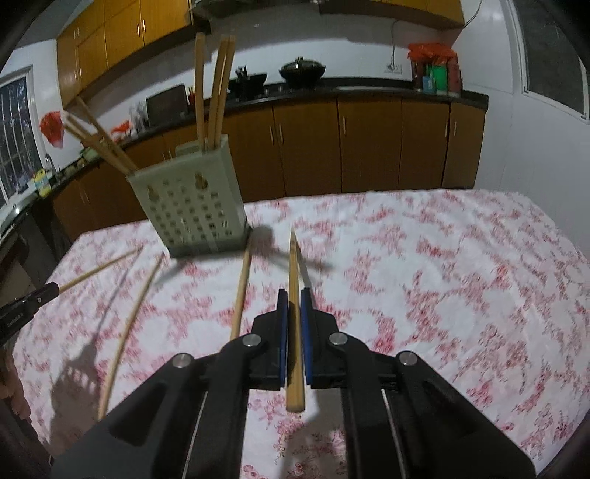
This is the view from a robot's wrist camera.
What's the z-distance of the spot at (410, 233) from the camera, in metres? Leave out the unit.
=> 0.29
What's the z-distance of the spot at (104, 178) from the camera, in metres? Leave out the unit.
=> 1.33
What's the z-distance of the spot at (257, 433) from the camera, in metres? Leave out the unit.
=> 0.13
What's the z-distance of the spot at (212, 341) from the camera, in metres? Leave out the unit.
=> 0.20
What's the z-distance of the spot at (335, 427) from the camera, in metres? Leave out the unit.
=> 0.12
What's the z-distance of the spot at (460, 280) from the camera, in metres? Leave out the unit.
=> 0.21
